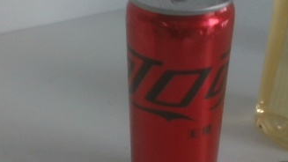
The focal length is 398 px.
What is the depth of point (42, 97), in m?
0.40
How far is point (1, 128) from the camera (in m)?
0.35
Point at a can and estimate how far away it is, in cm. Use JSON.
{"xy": [179, 95], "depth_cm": 20.2}
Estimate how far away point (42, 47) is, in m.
0.49
